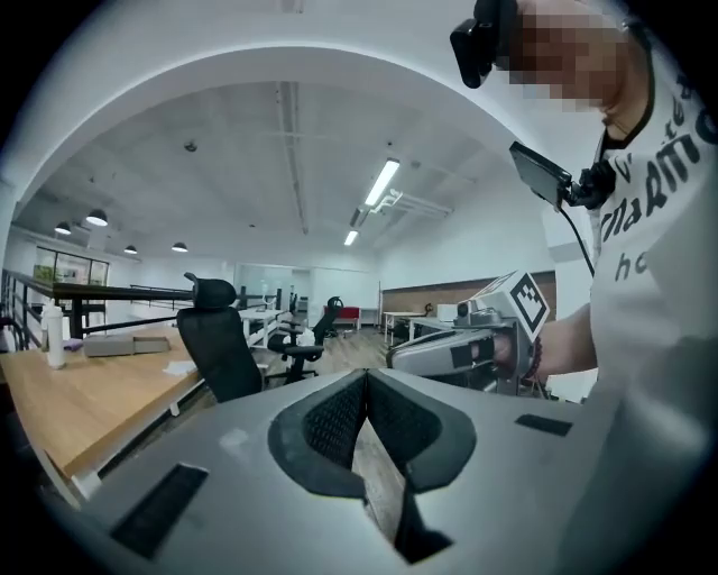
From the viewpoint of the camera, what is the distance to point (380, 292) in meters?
6.06

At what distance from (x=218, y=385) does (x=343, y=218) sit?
4920mm

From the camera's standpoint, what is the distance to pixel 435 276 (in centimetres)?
335.5

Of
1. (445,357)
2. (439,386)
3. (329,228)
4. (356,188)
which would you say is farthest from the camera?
(329,228)

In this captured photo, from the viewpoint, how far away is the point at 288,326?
1.89 meters

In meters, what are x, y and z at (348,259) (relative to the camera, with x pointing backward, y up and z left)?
(-5.910, 0.908, 0.508)

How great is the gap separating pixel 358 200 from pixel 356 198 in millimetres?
90

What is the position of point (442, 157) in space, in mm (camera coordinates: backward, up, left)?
(-2141, 2004, -1247)

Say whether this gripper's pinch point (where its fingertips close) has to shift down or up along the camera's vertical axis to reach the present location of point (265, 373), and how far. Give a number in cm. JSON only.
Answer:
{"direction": "down", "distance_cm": 109.3}

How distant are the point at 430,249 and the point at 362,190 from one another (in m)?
1.98

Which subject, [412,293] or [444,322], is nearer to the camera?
[444,322]

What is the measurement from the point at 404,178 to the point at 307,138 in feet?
5.80

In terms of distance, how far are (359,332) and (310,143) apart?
476.9cm

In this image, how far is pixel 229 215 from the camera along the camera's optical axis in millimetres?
4359

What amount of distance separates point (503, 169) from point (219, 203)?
6.42 meters

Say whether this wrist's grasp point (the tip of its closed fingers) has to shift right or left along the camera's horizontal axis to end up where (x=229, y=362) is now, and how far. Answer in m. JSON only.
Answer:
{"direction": "left", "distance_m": 0.624}

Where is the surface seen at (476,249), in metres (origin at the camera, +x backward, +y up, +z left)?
(-2.373, 0.569, -1.798)

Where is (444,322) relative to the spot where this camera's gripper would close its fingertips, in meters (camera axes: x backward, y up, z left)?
(-2.171, -0.484, -1.175)

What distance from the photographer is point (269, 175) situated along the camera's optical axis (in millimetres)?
2922

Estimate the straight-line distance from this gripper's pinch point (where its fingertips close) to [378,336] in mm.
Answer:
4791

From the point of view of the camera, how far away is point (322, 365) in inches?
97.26

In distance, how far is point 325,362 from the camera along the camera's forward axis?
8.549 ft

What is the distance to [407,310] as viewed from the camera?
4.48 metres

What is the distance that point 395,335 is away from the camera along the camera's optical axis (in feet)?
12.33

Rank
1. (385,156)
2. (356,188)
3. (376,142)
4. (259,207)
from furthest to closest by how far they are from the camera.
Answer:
(259,207)
(356,188)
(385,156)
(376,142)

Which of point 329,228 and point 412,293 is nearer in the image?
point 412,293

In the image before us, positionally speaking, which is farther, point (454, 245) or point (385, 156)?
point (454, 245)
